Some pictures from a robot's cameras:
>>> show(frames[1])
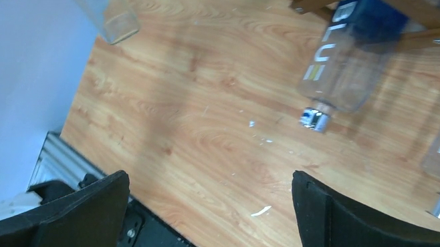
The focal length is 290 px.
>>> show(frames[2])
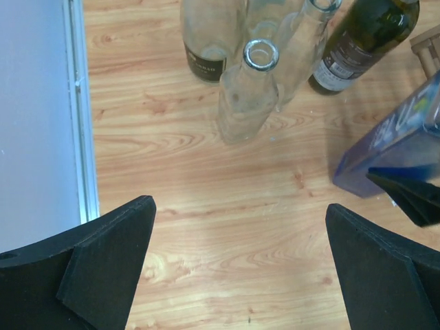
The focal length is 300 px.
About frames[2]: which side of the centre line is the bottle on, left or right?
Right.
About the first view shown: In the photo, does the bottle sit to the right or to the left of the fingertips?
Right.
